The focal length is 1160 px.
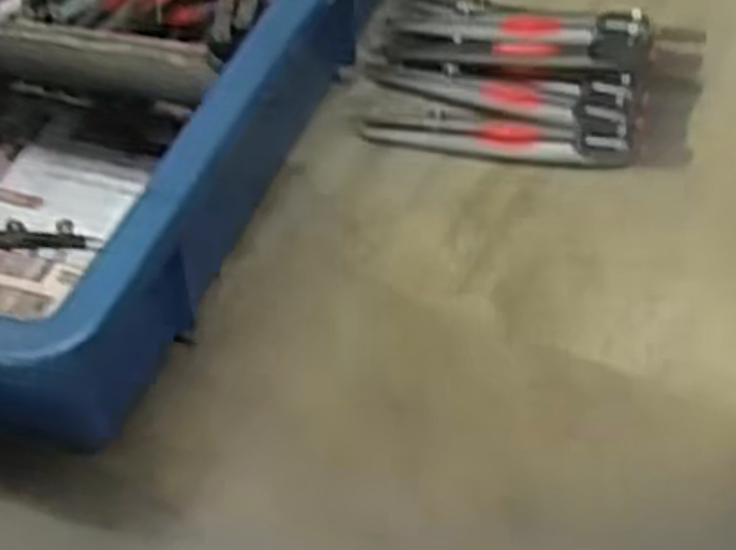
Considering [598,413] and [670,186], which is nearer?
[598,413]

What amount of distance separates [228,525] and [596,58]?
0.239m

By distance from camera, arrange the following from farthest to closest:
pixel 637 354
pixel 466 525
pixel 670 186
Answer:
pixel 670 186
pixel 637 354
pixel 466 525

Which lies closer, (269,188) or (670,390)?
(670,390)

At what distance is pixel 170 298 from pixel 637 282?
16.6cm

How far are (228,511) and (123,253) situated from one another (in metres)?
0.089

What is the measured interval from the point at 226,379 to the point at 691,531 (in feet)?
0.516

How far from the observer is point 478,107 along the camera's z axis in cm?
47.1

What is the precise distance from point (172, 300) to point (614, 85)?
0.206 m

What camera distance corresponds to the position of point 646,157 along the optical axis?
44.8 cm

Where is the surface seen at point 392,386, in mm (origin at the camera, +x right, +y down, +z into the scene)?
(8, 37, 388)

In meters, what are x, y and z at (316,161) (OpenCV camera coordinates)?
(-0.021, -0.045, 0.461)

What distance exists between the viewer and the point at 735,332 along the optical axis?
1.298ft

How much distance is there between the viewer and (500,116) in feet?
1.534

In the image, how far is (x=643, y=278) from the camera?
416 millimetres

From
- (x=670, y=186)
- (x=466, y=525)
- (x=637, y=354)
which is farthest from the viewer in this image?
(x=670, y=186)

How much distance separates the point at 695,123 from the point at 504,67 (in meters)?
0.080

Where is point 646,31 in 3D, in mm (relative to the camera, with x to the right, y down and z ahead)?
(111, -97, 466)

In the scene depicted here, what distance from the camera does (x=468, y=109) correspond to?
47.1 centimetres

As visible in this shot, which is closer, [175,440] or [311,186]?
[175,440]

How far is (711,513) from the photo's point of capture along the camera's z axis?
352 mm

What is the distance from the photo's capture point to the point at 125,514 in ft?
1.182

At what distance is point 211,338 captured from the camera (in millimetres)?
406
